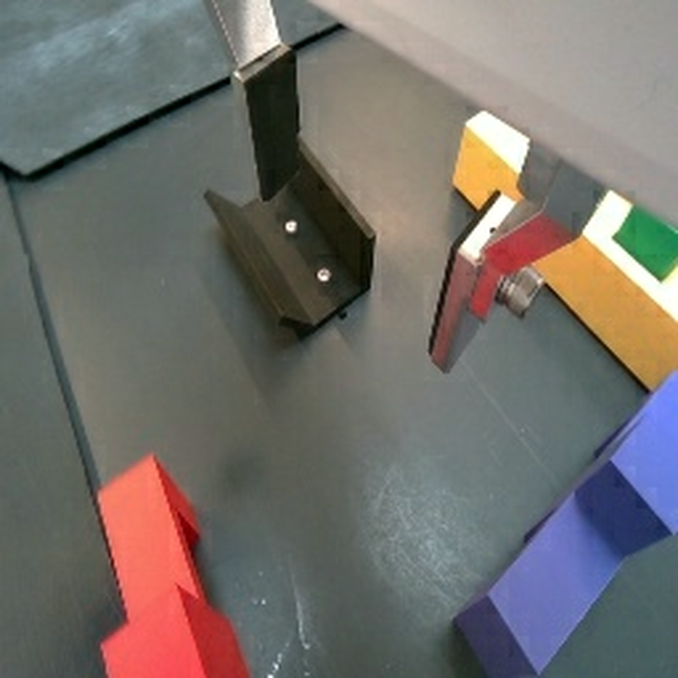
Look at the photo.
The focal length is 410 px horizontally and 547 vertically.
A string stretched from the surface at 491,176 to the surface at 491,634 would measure 26.5 centimeters.
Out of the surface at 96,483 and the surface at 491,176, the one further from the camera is the surface at 491,176.
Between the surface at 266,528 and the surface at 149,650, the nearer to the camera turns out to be the surface at 149,650.
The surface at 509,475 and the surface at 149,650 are 22.9 centimeters apart.
